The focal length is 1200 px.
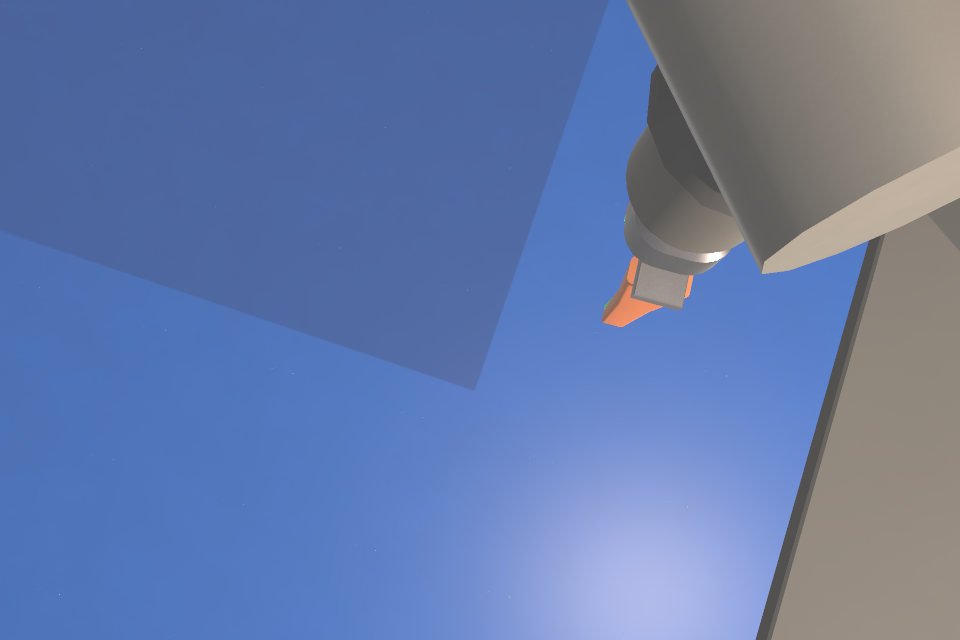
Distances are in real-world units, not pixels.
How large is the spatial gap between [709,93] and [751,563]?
1.044 meters

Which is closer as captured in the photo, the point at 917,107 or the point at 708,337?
the point at 917,107

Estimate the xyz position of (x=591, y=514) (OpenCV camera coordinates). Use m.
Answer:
(0.121, 0.212, 1.310)

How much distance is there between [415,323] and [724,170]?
1.023 metres

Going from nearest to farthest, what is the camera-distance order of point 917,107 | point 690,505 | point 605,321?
point 917,107, point 605,321, point 690,505

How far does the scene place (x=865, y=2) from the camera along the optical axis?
0.302 metres

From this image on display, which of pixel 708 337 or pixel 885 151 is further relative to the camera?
pixel 708 337

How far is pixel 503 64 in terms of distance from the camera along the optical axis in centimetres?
141.6

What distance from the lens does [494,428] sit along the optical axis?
4.361ft

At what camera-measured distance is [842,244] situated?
374 millimetres

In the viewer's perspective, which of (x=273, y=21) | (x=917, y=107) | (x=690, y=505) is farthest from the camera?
(x=273, y=21)

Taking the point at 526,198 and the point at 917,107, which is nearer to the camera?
the point at 917,107

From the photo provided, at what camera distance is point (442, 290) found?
4.464 feet

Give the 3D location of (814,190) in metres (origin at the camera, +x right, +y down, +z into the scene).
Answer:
(0.087, -0.034, 0.312)

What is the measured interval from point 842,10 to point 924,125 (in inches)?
1.42

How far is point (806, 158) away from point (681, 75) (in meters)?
0.051

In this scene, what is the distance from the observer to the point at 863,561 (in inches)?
27.11

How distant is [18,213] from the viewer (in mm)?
1379

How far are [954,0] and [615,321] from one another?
310 millimetres

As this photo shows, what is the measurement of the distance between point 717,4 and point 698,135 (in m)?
0.043

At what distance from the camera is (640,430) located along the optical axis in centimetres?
132.9

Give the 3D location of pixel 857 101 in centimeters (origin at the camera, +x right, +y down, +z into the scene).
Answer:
(9.5, -5.5, 30.2)

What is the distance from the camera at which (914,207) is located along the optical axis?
36.3 cm
